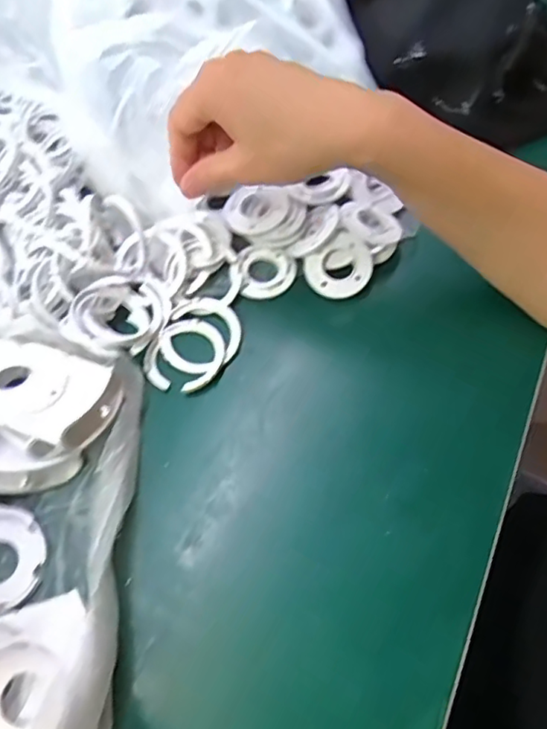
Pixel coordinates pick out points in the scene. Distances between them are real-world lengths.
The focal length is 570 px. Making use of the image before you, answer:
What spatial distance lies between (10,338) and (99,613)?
0.594 ft

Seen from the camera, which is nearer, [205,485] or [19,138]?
[205,485]

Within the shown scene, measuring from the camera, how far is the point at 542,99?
442 mm

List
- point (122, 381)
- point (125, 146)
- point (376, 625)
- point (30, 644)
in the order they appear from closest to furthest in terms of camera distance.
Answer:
point (30, 644), point (376, 625), point (122, 381), point (125, 146)

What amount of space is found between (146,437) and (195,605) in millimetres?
103

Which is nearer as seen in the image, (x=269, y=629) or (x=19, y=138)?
(x=269, y=629)

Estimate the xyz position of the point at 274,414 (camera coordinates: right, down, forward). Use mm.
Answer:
(1, 32, 355)

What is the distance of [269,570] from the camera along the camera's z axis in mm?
320

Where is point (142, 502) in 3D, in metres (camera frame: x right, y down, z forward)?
(-0.076, 0.080, 0.331)

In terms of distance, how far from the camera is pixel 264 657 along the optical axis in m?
0.303

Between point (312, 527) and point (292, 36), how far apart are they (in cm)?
35.6

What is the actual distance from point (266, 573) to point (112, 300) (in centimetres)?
20.1

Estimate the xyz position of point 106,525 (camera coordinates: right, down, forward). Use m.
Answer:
(-0.089, 0.087, 0.307)

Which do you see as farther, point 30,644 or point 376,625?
point 376,625

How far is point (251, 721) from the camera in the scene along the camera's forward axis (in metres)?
0.288

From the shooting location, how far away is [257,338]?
0.379 m

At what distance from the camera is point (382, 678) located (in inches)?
11.86

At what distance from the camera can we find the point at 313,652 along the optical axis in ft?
1.003

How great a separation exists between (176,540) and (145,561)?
20mm

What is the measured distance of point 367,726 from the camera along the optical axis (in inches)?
11.41

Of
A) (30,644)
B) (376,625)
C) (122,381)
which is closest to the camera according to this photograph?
(30,644)

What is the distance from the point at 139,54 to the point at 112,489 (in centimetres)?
27.5

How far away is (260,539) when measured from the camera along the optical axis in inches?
12.84
